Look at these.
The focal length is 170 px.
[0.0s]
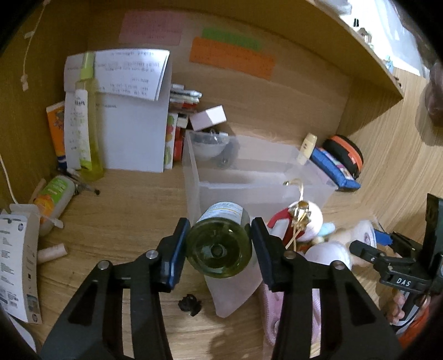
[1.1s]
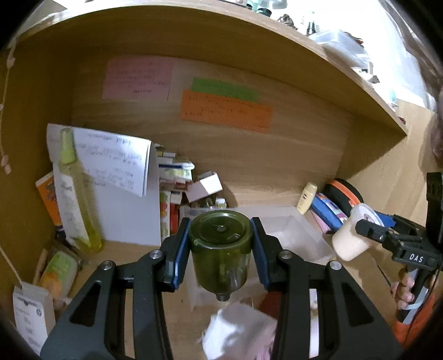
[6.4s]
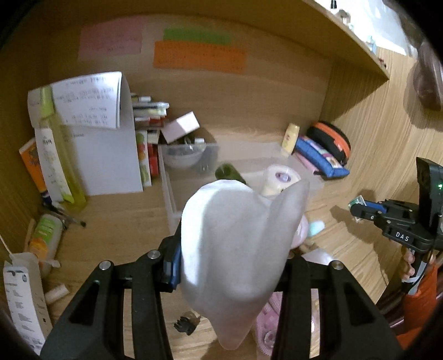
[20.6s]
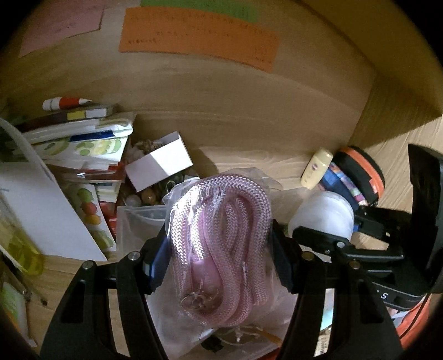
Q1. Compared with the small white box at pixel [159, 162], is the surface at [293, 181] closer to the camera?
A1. no

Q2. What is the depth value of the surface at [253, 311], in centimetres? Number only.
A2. 8.9

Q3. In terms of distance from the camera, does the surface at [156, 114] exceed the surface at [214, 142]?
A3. no

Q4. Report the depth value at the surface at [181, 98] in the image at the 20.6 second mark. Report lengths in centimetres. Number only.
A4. 20.0

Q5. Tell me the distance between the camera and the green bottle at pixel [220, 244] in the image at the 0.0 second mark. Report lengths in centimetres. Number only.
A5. 9.8

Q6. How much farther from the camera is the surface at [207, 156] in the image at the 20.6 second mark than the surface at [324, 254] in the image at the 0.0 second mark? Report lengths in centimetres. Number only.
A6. 11.6

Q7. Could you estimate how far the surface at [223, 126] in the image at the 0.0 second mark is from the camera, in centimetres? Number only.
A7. 42.4

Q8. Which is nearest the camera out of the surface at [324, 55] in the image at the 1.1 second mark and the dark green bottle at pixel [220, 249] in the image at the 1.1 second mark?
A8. dark green bottle at pixel [220, 249] in the image at the 1.1 second mark

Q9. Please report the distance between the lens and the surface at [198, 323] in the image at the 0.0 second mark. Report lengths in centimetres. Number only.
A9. 12.0

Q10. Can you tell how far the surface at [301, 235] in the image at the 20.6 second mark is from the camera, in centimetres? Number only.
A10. 13.4

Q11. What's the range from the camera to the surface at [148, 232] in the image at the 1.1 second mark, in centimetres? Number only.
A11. 27.9

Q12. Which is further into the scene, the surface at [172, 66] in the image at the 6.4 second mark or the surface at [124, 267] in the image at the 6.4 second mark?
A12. surface at [172, 66] in the image at the 6.4 second mark

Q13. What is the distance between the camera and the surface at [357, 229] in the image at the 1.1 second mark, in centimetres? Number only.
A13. 14.5

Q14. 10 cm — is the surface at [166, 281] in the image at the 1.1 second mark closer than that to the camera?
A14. yes

